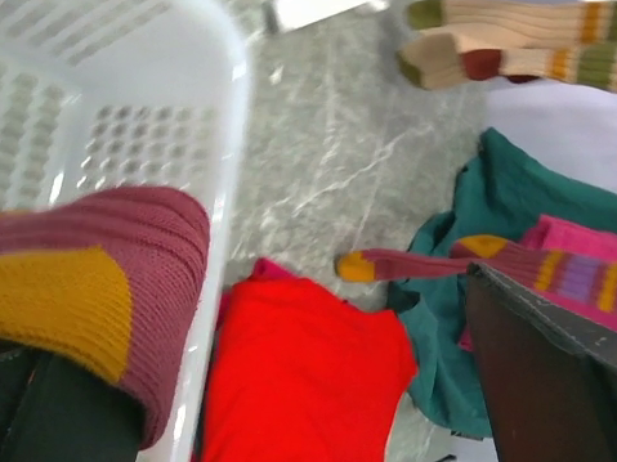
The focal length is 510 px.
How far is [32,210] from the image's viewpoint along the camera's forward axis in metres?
0.286

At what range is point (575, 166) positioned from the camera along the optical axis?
0.889 metres

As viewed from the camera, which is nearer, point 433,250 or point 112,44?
point 112,44

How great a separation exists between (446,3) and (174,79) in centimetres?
39.9

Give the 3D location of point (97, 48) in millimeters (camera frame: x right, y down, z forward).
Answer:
(-113, -98, 271)

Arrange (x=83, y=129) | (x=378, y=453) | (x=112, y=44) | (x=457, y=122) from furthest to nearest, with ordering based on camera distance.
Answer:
(x=457, y=122), (x=378, y=453), (x=83, y=129), (x=112, y=44)

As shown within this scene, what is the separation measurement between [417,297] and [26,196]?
44.3 centimetres

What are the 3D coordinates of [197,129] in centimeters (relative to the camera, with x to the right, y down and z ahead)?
(-5.8, -5.4, 26.9)

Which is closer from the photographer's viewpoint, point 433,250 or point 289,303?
point 289,303

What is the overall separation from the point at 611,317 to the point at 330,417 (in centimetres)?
27.1

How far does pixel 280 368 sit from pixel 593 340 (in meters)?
0.352

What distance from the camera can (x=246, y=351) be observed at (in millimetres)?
388

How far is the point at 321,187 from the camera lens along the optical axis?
20.57 inches

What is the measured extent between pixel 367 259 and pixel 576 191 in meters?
0.468

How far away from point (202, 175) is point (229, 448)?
22.1cm

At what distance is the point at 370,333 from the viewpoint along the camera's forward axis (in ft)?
1.758

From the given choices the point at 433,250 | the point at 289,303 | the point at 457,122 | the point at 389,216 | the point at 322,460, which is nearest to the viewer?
the point at 289,303

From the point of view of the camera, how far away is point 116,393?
0.371 ft

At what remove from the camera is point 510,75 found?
47.6 cm

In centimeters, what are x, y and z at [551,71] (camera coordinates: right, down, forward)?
(22.6, -14.8, 44.6)

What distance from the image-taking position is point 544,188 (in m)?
0.838

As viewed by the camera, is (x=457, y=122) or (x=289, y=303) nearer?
(x=289, y=303)

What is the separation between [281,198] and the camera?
470 mm
